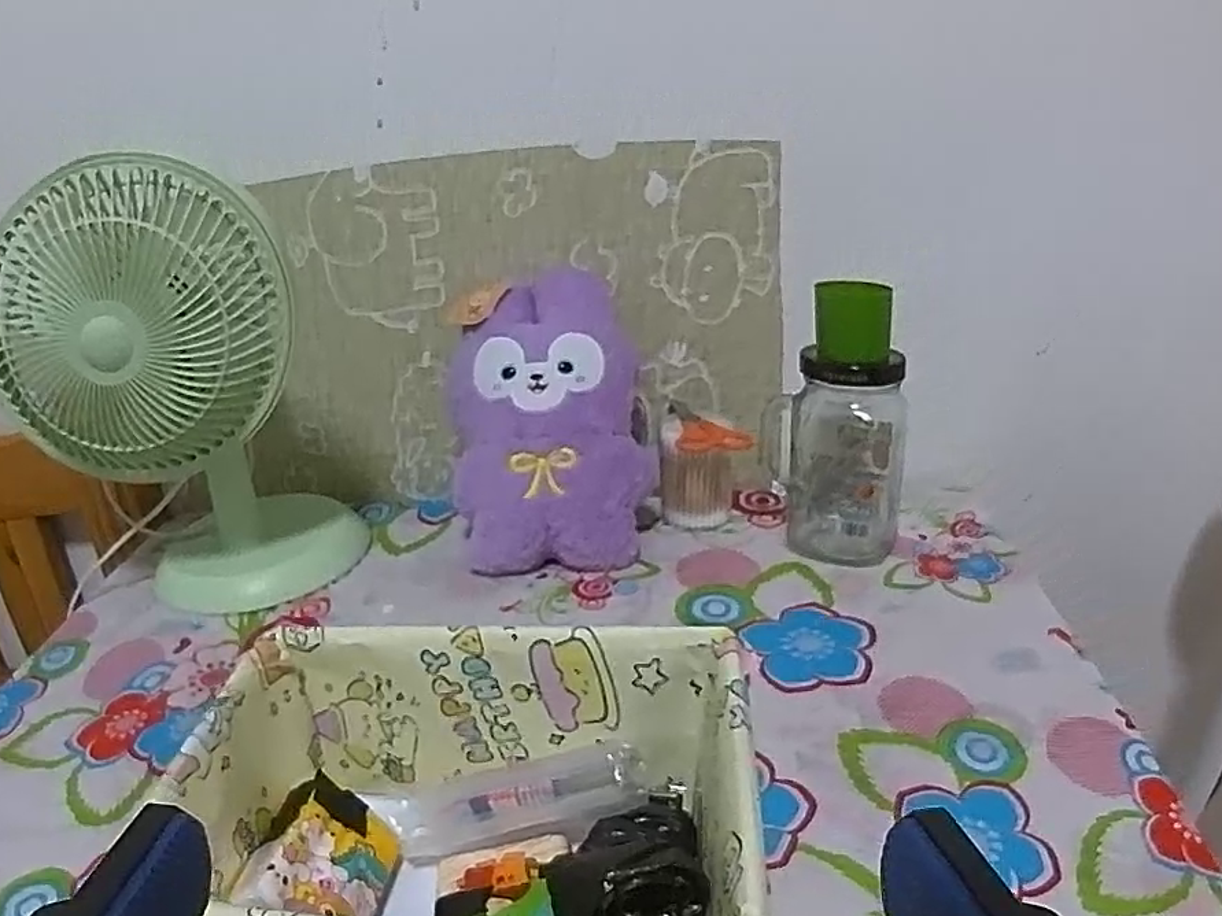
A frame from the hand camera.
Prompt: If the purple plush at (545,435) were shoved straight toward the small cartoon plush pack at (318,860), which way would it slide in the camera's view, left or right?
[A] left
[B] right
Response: A

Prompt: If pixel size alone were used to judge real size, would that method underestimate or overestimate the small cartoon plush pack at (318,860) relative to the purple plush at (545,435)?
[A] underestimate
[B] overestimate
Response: B

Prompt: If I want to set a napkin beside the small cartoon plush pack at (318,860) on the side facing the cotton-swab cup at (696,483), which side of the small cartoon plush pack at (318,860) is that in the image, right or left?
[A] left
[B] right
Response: B

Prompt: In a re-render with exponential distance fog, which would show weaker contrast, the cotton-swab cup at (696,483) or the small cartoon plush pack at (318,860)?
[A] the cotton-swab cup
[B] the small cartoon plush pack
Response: A

